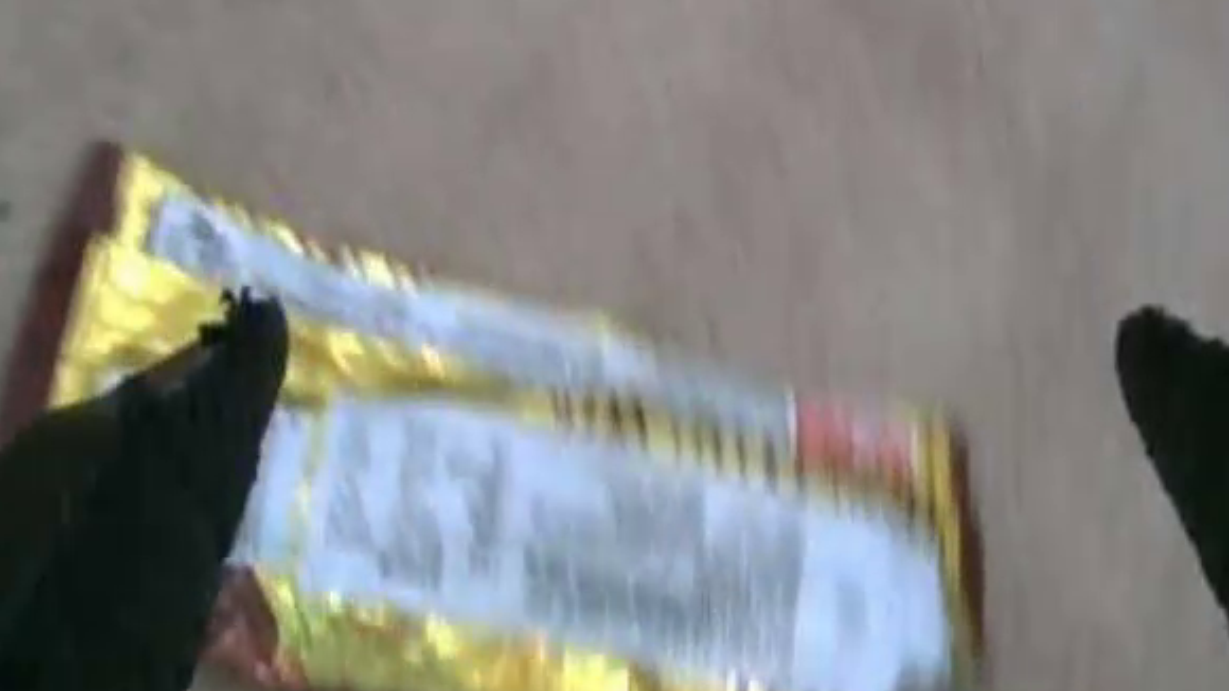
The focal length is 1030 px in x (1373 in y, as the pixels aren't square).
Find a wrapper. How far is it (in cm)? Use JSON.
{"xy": [537, 520], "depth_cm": 21.4}
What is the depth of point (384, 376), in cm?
21.5
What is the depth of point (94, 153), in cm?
22.0
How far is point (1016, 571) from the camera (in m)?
0.262
